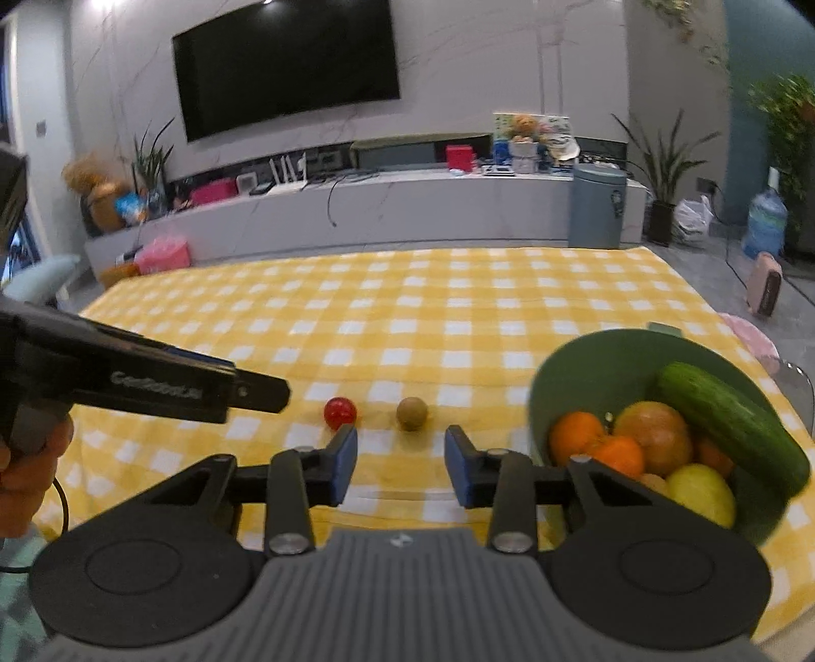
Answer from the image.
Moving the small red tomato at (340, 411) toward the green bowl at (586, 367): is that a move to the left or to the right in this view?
right
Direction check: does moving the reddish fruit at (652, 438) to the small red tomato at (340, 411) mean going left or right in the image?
left
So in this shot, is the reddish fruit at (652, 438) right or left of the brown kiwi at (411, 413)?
right
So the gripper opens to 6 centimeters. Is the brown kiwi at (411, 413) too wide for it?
no
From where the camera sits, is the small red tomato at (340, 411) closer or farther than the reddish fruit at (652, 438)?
farther
